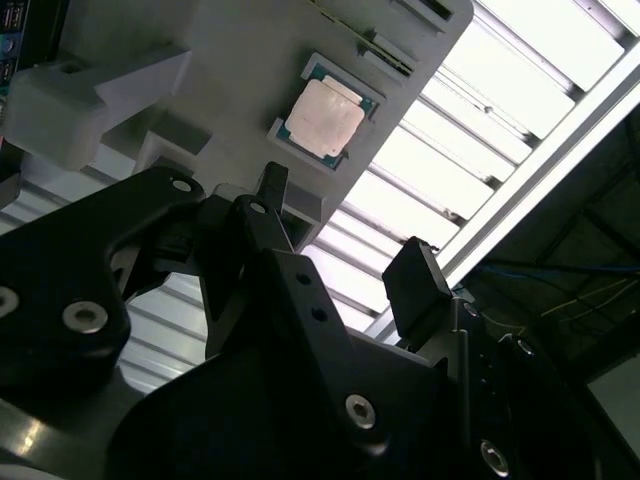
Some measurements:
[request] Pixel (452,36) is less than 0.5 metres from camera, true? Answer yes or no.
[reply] Yes.
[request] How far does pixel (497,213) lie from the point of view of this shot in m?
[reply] 0.318 metres.
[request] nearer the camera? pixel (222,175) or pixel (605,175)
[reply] Pixel (222,175).
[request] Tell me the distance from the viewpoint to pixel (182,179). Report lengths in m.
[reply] 0.107 metres.
